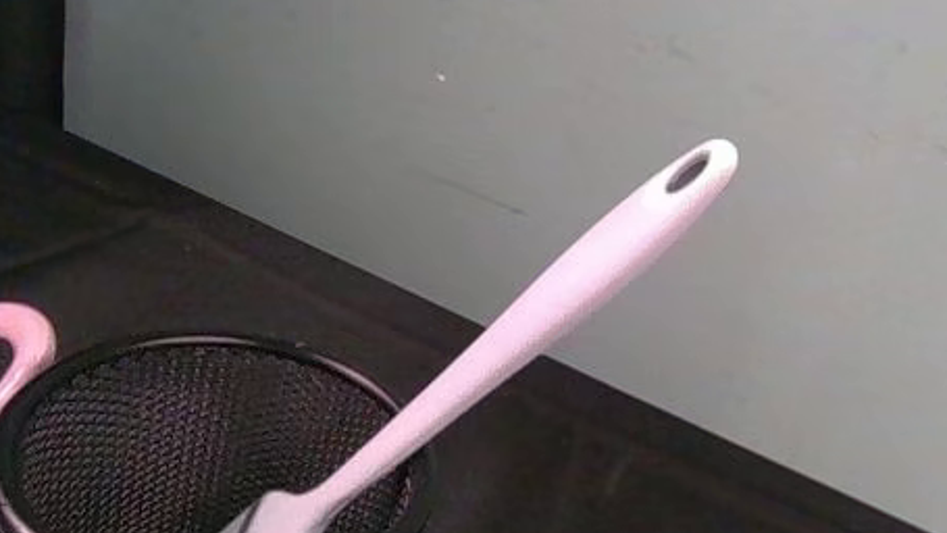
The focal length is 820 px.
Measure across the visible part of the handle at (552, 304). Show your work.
Real size ≈ 12.7 cm
Edge pixels: (314, 509), (735, 147)
Apparent size = √((735 − 314)² + (509 − 147)²) = 555 px
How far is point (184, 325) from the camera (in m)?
0.375
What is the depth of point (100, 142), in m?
0.873
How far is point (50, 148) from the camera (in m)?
0.469
